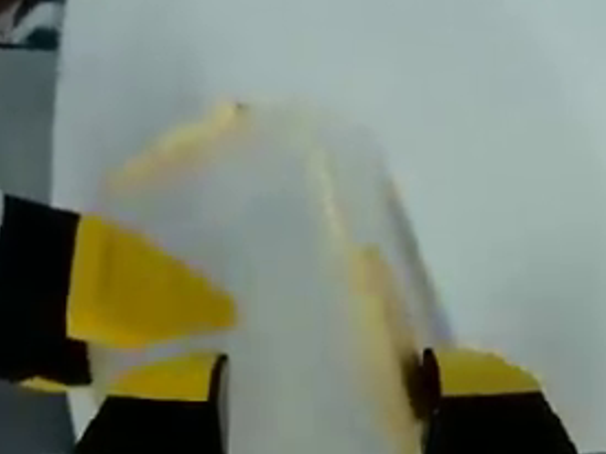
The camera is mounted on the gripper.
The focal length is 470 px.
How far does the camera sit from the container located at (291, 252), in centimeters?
21.7 cm from the camera.

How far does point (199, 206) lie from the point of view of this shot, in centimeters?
That's 24.8 cm.

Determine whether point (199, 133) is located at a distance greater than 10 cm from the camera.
yes

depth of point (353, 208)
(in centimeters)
I'd say 20.7 cm.

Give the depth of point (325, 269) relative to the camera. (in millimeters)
Around 208 mm.

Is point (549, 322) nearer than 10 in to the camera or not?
yes

